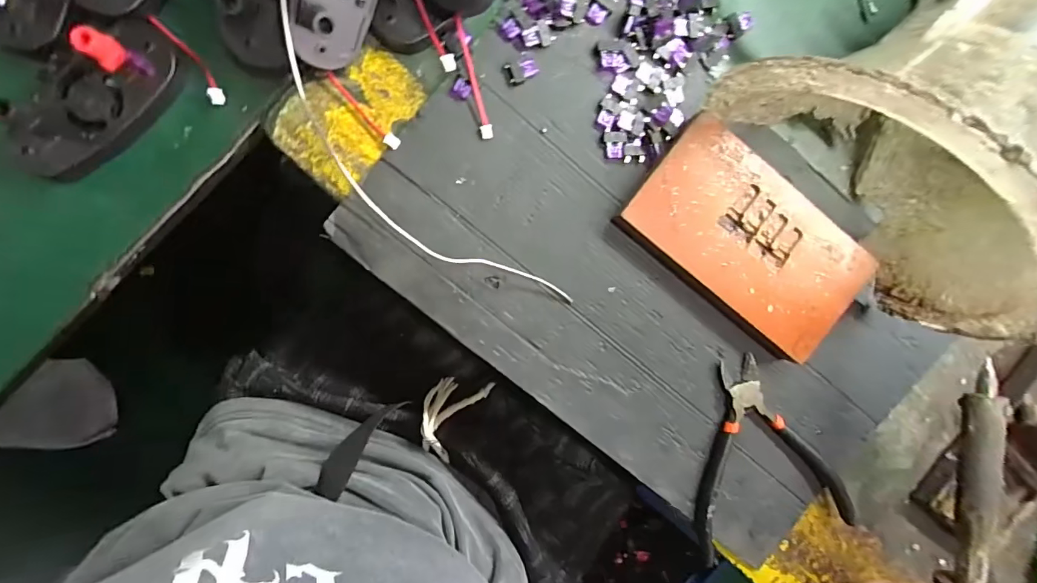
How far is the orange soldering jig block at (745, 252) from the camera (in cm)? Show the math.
Endpoints: (658, 161), (844, 314)
Actual size ~ 17.1 cm
Size in pixels = sqrt((844 - 658)**2 + (314 - 161)**2) = 241 px
Focal length ~ 460 px
Distance = focal length * actual size / size in pixels = 460 * 17.1 / 241 = 32.6 cm
